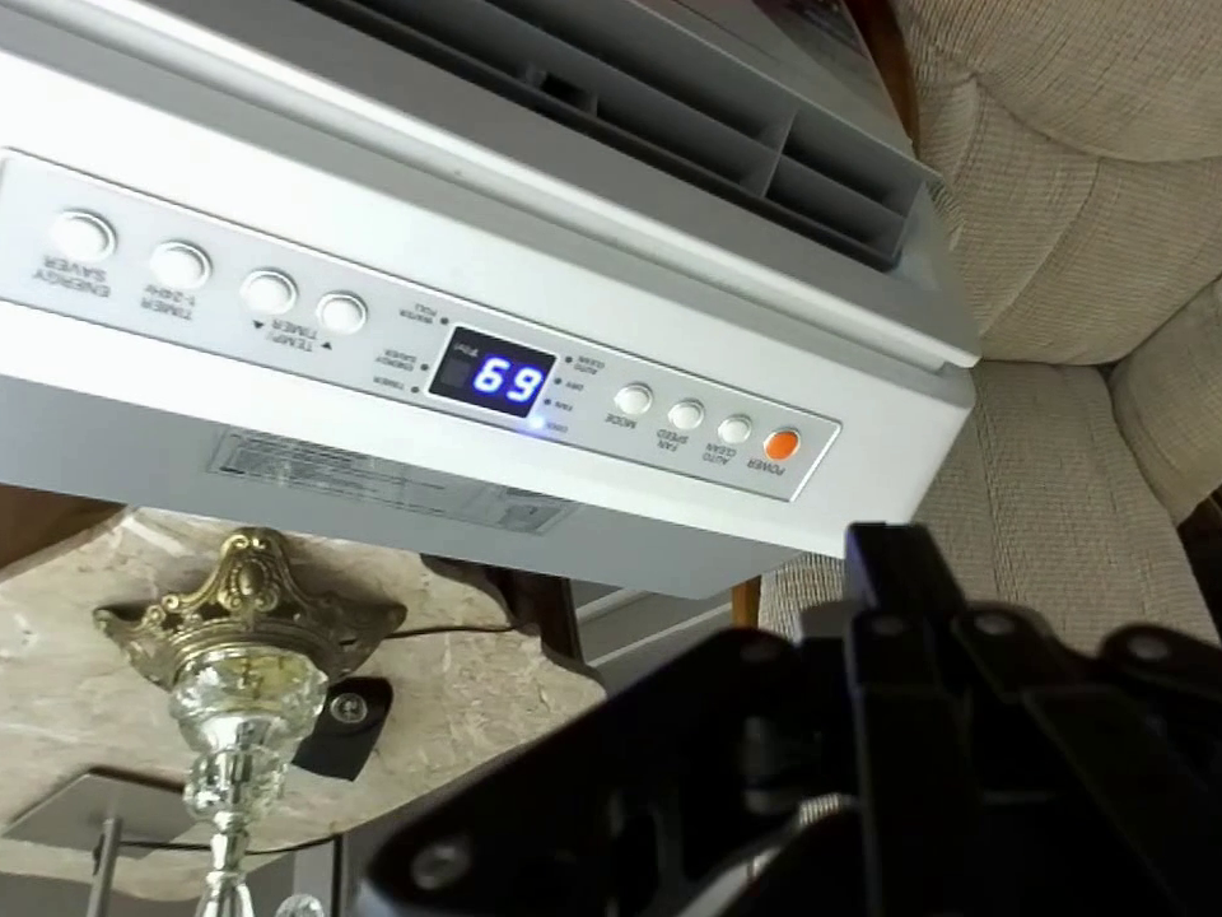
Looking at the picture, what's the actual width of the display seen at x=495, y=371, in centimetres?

3.8

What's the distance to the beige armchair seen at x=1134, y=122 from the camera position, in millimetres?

763

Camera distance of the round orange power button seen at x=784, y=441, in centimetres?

41.7

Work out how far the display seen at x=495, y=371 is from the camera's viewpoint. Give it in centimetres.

34.8

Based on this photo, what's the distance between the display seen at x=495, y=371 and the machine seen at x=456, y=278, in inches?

1.6

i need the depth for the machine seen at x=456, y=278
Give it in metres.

0.322

